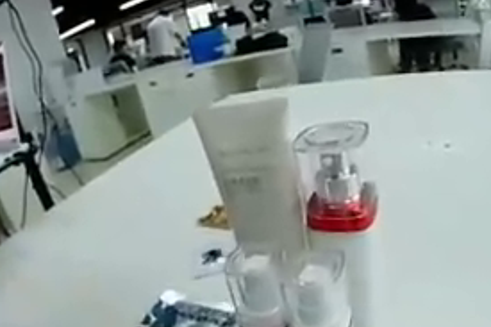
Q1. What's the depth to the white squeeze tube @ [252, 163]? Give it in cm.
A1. 21.5 cm, roughly.

